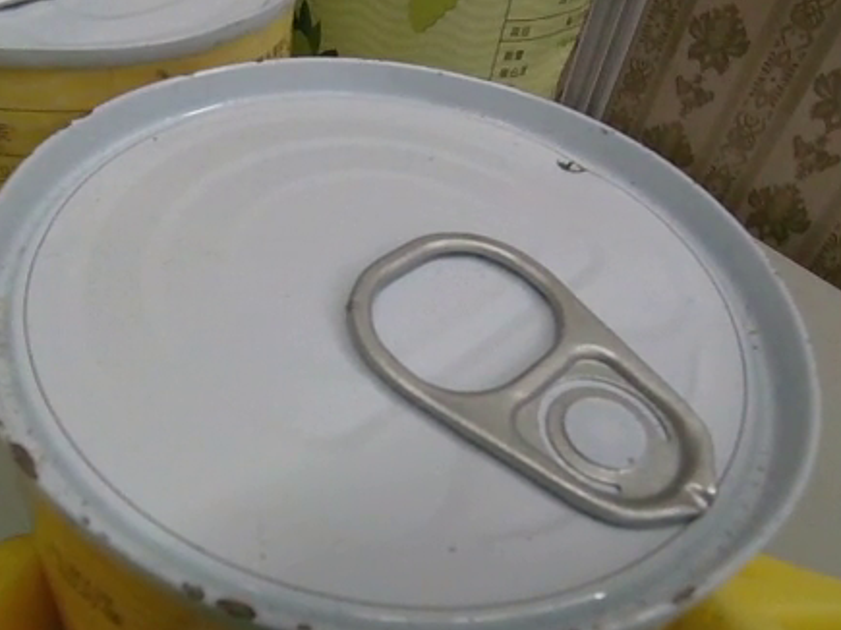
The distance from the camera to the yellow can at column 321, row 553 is 0.05 meters.
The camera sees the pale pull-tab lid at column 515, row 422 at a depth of 0.06 meters.
